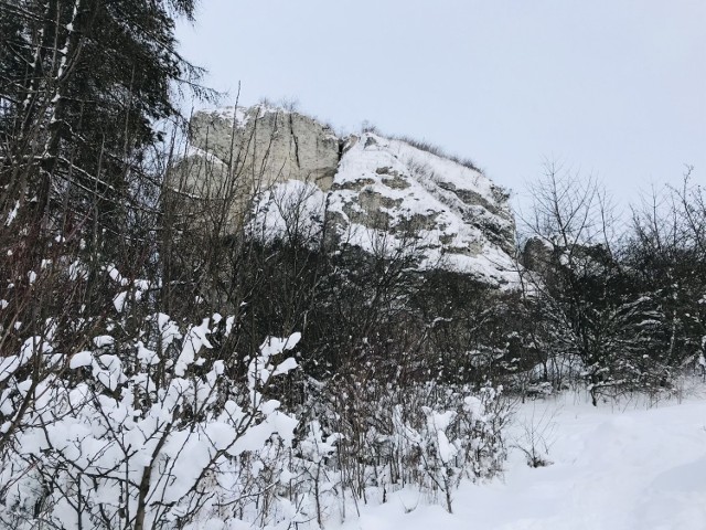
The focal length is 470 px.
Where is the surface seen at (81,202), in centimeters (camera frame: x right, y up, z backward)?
(-303, 69, -524)

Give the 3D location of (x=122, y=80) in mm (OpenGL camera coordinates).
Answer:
(-2875, 2310, -5879)

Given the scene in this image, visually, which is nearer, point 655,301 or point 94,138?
point 94,138

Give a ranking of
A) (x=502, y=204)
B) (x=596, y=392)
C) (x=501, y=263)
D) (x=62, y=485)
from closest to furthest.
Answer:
(x=62, y=485), (x=596, y=392), (x=501, y=263), (x=502, y=204)

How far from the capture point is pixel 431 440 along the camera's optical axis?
15.3 feet

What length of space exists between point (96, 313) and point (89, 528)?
4.03 feet

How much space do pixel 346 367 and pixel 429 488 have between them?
1909 millimetres

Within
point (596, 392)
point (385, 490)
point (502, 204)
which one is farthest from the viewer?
point (502, 204)

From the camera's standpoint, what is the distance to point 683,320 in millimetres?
10023

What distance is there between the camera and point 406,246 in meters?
12.1

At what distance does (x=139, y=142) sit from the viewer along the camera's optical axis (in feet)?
19.7

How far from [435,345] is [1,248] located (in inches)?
341

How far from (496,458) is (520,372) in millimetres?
6695

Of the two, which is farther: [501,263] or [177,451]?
[501,263]

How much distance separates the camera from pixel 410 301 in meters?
12.3

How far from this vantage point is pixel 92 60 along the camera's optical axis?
560 centimetres

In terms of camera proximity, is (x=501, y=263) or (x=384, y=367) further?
(x=501, y=263)

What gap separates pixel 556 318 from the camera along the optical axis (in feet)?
34.9

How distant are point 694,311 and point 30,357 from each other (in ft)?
38.7

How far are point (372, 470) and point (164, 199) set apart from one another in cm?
359

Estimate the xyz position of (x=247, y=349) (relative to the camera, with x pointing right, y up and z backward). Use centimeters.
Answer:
(-162, -130, -723)

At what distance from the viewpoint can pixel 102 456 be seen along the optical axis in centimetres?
209

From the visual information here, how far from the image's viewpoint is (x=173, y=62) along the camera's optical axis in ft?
22.3
